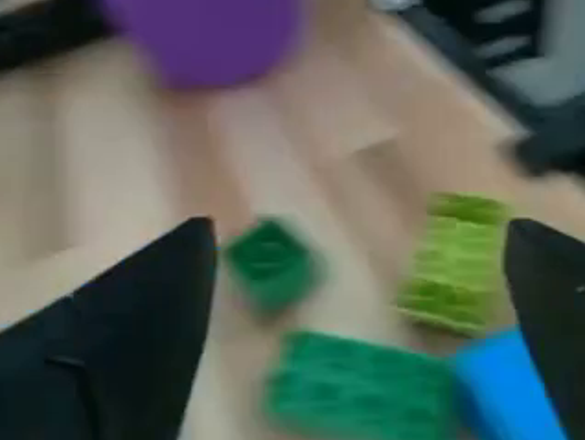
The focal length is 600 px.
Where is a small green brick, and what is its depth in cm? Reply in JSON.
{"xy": [275, 269], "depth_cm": 24.8}
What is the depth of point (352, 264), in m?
0.268
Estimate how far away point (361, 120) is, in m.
0.342
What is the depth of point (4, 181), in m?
0.361
